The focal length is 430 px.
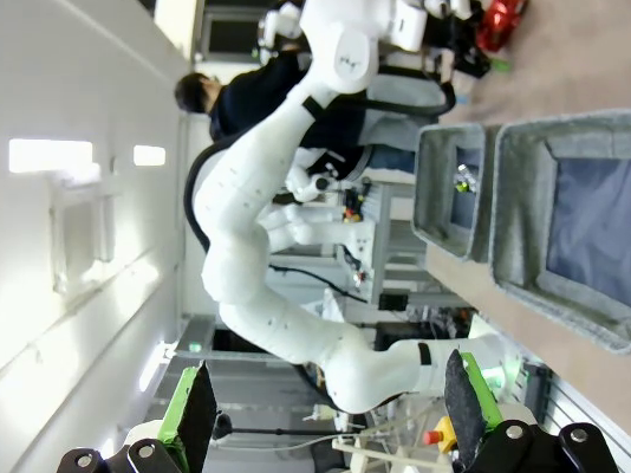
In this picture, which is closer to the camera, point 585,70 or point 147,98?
point 585,70

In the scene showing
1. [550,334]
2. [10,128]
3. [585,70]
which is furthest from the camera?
[10,128]

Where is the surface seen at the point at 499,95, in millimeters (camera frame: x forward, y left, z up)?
(697, -326, 252)

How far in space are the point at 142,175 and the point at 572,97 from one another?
4.322m

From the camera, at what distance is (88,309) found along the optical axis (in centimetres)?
288.6

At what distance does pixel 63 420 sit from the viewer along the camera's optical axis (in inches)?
93.07

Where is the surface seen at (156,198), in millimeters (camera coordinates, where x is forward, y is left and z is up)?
(4783, 1830, 455)

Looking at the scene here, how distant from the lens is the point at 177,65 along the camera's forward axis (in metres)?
5.441

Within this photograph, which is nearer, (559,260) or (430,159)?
(559,260)

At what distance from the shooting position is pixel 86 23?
8.488ft

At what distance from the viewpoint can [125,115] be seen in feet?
12.032

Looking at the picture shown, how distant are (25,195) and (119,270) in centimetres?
165.2

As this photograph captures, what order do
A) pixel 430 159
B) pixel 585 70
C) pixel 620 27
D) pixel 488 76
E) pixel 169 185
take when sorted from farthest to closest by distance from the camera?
pixel 169 185 → pixel 430 159 → pixel 488 76 → pixel 585 70 → pixel 620 27

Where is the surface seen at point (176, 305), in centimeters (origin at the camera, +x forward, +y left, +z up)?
(562.9, 187.8, -92.7)

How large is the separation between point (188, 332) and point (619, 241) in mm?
5671

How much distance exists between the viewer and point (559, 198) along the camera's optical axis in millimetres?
517

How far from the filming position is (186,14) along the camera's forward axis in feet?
18.883

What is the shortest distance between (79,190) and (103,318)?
1068 millimetres

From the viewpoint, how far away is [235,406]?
4.321m

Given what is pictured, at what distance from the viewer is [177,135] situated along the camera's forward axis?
223.40 inches

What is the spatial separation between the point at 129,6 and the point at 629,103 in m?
4.119

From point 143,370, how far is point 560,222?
14.573 feet

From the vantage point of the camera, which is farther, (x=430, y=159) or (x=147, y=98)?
(x=147, y=98)
